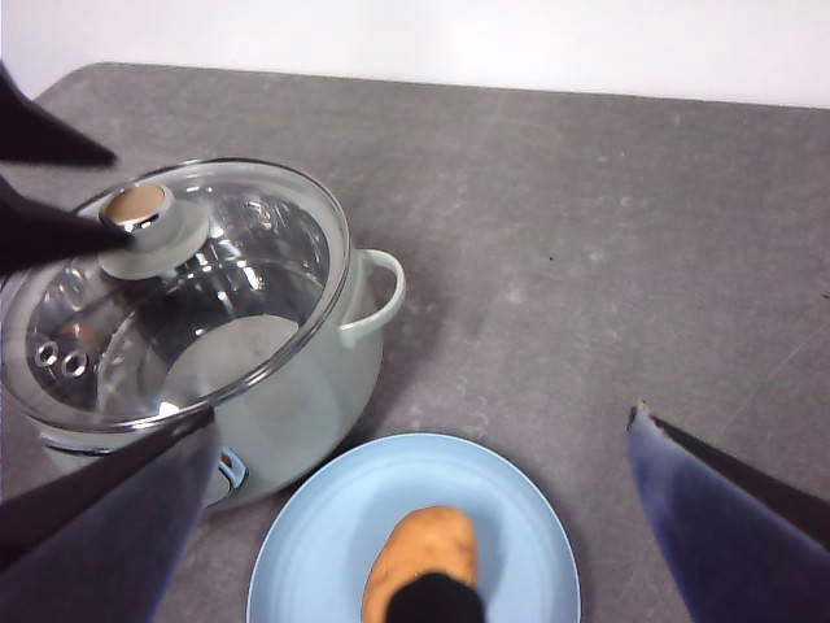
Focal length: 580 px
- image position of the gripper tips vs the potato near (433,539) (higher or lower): higher
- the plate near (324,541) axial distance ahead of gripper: 20 cm
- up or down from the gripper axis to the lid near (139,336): down
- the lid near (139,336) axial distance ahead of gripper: 32 cm
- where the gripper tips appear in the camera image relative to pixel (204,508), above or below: above
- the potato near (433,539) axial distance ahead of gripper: 15 cm
